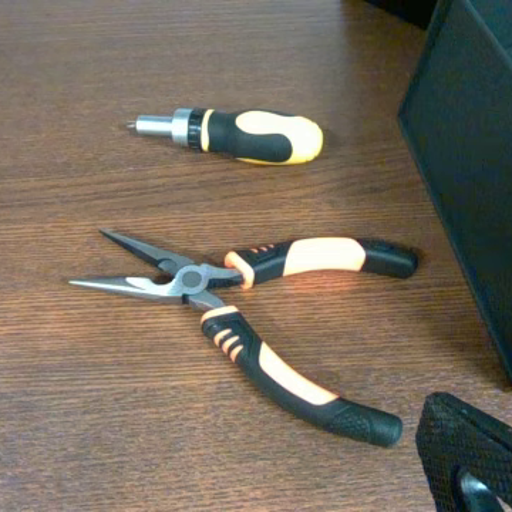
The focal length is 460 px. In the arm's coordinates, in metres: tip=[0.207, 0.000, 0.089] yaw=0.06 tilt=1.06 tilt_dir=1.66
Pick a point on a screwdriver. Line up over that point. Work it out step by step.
Screwdriver: pixel (268, 137)
Going straight down, the gripper lands at: (211, 491)
Gap right in the image ~ 0.031 m
Gap up in the image ~ 0.169 m
Image right, in the arm's axes = (cos(yaw), sin(yaw)) = (cos(0.06), sin(0.06)) = (0.998, 0.060)
Image up, in the arm's axes = (-sin(yaw), cos(yaw)) = (-0.060, 0.998)
Move = gap right * image right + gap up * image up = 0.031 * (0.998, 0.060) + 0.169 * (-0.060, 0.998) = (0.021, 0.171) m
New position = tip + move = (0.207, 0.000) + (0.021, 0.171) = (0.228, 0.171) m
Distance to move = sqrt(0.021**2 + 0.171**2) = 0.172 m
Lined up already (within 0.02 m)? 0.172 >= 0.02, so no
